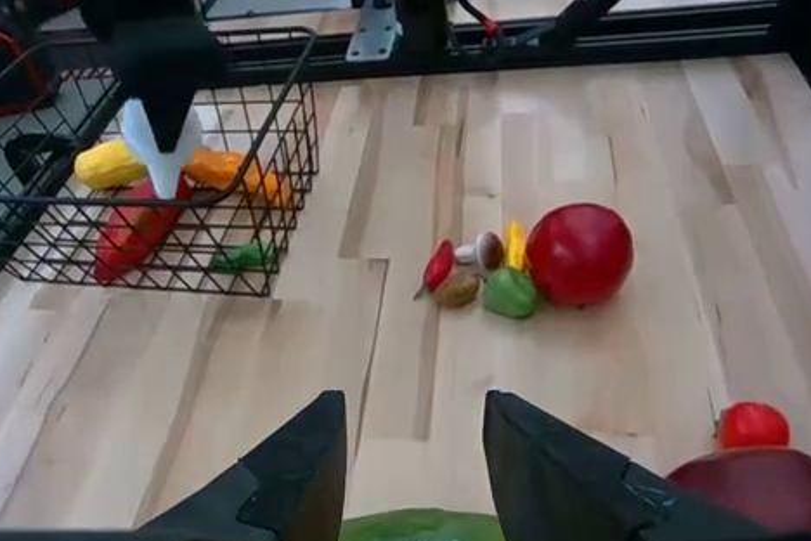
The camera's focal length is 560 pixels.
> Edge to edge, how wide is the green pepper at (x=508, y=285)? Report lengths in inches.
around 1.4 in
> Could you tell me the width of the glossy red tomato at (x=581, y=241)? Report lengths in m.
around 0.065 m
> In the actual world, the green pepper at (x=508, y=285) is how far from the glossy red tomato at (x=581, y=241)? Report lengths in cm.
around 5.4 cm
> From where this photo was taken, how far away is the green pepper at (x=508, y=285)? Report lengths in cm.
around 38.4 cm
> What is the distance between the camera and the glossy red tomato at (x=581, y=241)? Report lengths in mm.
around 361 mm
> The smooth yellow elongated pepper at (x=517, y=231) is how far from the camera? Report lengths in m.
around 0.430 m
